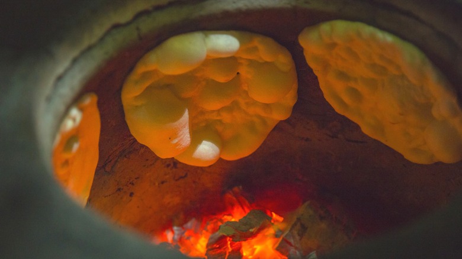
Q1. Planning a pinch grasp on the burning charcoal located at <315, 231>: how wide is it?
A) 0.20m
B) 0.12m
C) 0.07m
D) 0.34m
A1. B)

